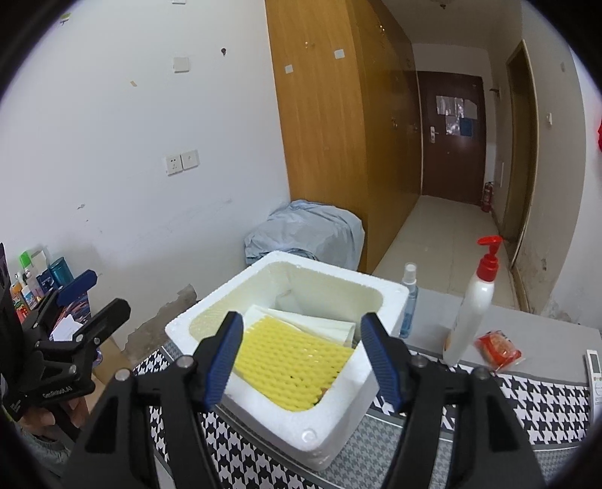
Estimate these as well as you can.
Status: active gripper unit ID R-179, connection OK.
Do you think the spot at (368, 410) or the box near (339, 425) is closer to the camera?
The box near (339, 425).
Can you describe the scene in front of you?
I'm looking at a table in an indoor room, with an open white foam container holding something yellow and textured. A pump bottle, a small spray bottle and a red packet are also on the table, over a black-and-white patterned cloth. Behind it are a tall wooden cabinet and a hallway leading to a dark door.
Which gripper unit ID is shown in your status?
R-179
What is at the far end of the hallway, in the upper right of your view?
A dark brown door
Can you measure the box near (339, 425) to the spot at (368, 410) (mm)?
173 millimetres.
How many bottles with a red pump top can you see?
One
